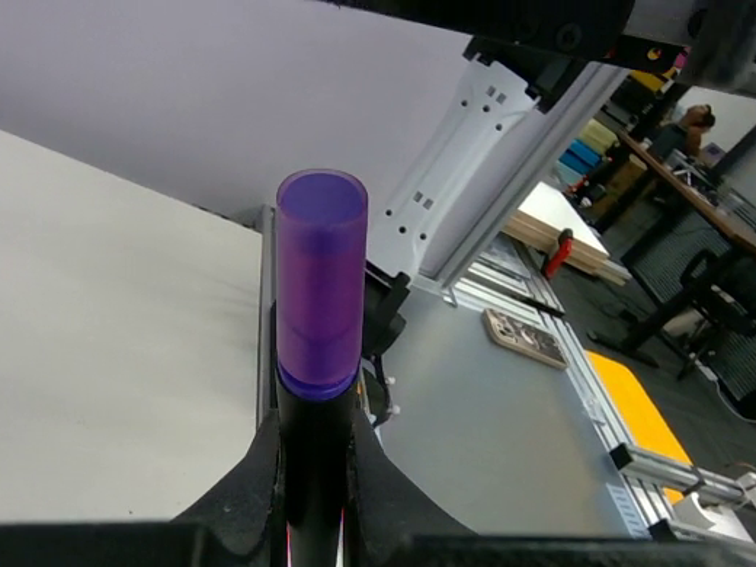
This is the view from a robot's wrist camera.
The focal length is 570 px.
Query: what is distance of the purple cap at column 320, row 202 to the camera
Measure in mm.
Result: 88 mm
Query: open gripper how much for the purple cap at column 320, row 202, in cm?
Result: 1.4 cm
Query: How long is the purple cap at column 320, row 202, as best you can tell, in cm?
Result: 4.1 cm
